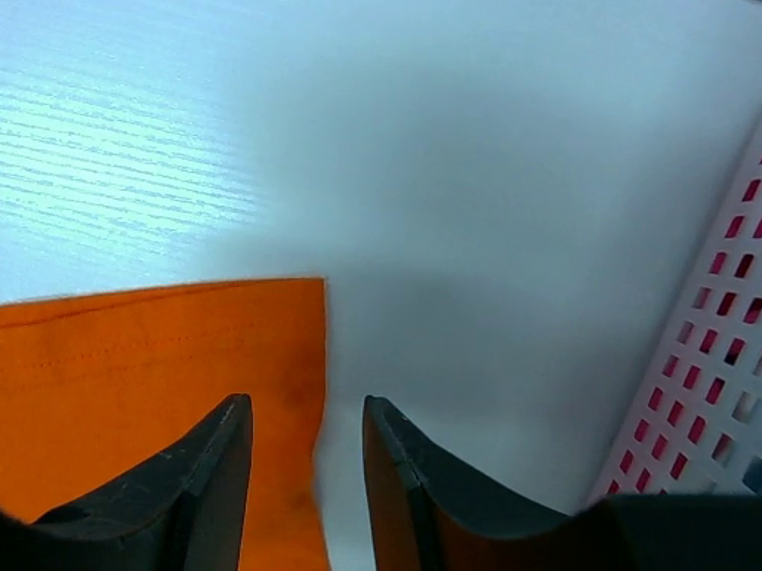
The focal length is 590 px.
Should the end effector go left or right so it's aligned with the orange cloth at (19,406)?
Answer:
Left
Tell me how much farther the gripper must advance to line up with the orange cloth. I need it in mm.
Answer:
Approximately 16 mm
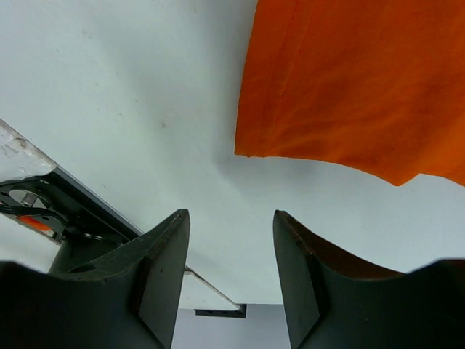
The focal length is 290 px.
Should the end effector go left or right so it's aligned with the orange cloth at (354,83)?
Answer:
Right
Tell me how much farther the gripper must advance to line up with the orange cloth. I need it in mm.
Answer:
Approximately 24 mm
